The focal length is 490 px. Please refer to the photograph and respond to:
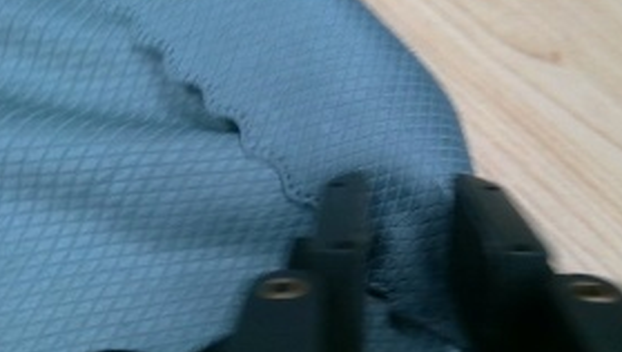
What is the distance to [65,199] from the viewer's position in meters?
0.096

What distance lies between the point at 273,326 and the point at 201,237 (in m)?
0.039

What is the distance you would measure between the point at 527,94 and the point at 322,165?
0.268 ft

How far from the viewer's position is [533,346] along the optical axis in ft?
0.234

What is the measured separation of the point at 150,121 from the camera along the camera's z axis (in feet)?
0.348

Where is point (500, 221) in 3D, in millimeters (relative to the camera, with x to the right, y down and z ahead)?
(33, 8, 80)

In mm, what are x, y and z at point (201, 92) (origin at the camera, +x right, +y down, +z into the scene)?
(-23, -18, 111)

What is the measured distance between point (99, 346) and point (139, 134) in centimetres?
4.0

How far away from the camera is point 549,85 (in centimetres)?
15.0

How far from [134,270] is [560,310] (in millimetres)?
75

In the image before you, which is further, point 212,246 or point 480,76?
point 480,76

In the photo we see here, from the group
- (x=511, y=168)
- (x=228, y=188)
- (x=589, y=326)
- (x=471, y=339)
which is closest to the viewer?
(x=589, y=326)

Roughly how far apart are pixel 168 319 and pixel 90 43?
6.2 cm

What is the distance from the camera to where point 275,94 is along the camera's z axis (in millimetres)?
111

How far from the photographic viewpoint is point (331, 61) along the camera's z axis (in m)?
0.114

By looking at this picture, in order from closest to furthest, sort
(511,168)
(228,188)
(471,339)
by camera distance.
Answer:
(471,339), (228,188), (511,168)

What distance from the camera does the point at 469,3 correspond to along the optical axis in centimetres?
15.9

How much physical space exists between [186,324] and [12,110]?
2.10 inches

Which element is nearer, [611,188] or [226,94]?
[226,94]

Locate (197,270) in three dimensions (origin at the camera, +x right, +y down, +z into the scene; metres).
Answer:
(-0.022, 0.019, 0.096)

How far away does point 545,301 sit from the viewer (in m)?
0.068

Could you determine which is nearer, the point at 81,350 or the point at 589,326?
the point at 589,326

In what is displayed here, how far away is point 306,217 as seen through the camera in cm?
10.1
